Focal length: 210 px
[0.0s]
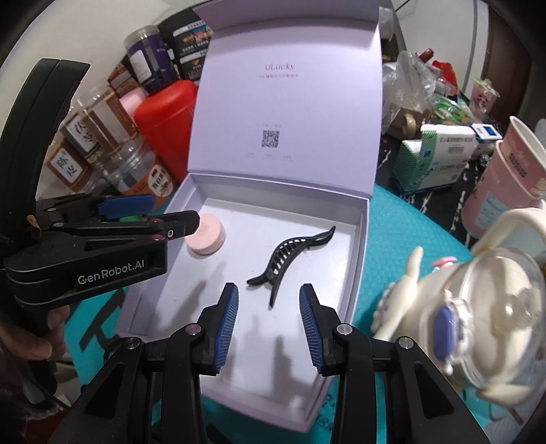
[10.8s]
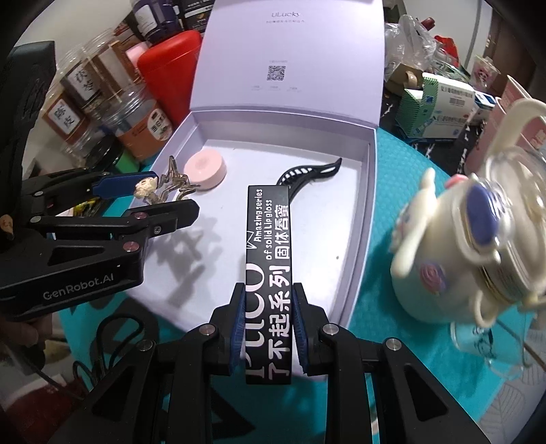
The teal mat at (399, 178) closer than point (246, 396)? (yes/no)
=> No.
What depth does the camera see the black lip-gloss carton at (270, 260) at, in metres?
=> Around 0.113 meters.
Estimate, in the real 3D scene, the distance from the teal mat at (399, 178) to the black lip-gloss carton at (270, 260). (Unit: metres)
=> Just about 0.193 meters.
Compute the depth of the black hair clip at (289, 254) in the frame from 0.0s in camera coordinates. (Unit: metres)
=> Around 0.221 meters.
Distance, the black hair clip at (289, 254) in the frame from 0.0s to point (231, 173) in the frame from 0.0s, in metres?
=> roughly 0.113 meters
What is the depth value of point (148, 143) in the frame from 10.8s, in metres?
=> I'd estimate 0.251 meters.
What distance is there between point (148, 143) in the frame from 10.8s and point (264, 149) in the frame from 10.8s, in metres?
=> Estimated: 0.173 meters.
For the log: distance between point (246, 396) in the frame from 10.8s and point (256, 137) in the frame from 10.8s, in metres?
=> They're about 0.289 meters apart.
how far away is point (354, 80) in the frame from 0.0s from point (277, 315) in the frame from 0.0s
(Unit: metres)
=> Close to 0.259 meters.
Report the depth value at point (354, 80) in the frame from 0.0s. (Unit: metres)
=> 0.160 meters from the camera.
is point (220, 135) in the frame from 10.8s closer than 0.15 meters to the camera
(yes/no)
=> No.
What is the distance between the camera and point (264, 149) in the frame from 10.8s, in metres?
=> About 0.247 meters from the camera.
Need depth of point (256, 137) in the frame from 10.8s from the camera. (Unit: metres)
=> Somewhere near 0.243 meters.
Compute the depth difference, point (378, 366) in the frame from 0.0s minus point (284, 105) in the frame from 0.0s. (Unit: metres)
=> -0.129 meters.
